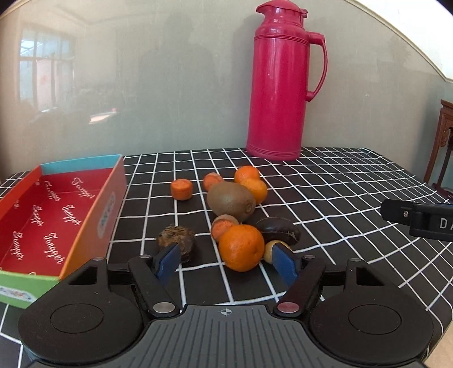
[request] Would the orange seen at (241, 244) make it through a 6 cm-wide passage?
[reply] yes
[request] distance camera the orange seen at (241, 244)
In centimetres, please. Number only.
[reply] 17.4
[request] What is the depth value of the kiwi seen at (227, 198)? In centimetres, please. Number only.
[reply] 23.4
